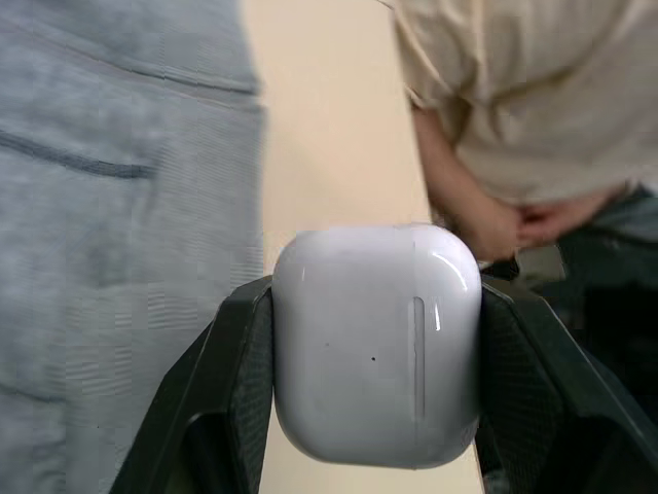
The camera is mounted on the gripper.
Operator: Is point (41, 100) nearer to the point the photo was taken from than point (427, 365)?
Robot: Nope
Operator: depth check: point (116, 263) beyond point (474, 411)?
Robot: Yep
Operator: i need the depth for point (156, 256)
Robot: 15.0 centimeters
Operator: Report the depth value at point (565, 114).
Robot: 44.1 centimeters
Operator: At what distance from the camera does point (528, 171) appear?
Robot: 53.0 centimeters
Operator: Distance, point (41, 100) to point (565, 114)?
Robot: 48.1 centimeters
